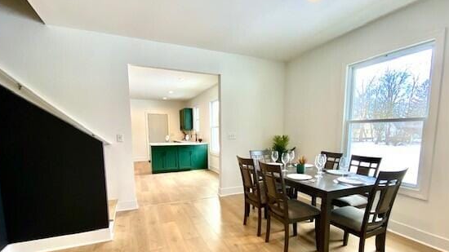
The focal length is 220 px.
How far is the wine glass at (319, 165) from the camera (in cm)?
260.0
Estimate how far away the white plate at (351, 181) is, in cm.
219.8
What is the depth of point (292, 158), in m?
2.772
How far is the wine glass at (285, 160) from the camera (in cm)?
281.3
